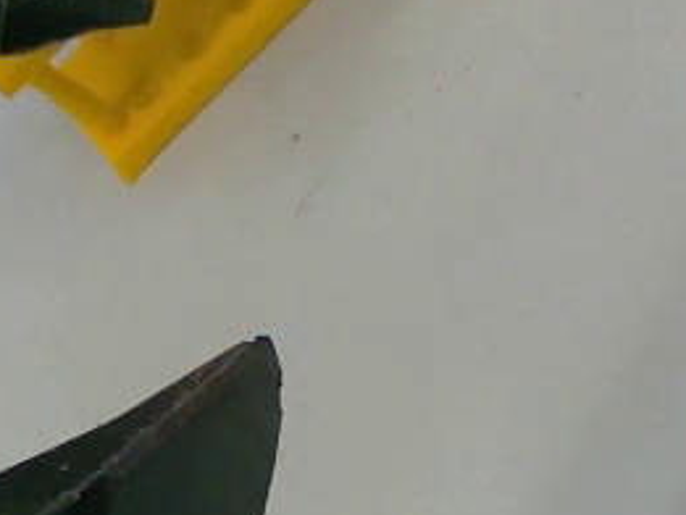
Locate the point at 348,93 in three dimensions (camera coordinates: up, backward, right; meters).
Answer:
(0.075, -0.479, 0.003)

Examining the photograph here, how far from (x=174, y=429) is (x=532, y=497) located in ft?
0.900

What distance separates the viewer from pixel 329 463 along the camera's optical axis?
410 millimetres

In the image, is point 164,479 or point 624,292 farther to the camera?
point 624,292

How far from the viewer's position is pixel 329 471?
0.409m

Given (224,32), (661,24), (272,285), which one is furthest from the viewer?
(224,32)

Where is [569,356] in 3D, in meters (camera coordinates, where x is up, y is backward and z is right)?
(-0.037, -0.378, 0.084)

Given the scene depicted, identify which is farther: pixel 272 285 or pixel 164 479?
pixel 272 285

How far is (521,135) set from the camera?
1.394 feet

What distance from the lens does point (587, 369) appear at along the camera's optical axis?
373 mm

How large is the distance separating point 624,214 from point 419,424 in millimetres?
114

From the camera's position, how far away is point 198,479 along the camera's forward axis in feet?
0.392

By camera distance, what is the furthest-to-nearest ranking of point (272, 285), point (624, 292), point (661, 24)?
point (272, 285) > point (661, 24) > point (624, 292)

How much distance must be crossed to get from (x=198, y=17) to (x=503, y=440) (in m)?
0.250

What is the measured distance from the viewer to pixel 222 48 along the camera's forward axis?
19.76 inches

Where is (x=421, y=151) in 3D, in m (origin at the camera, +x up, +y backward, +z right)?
(0.046, -0.447, 0.035)

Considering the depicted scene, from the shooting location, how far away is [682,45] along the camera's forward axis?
40.4cm

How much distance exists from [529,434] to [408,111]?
160 millimetres

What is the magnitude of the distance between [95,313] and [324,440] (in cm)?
14.2

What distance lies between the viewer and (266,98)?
50.1 cm

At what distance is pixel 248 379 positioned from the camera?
138 mm

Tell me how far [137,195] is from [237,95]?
0.067 meters
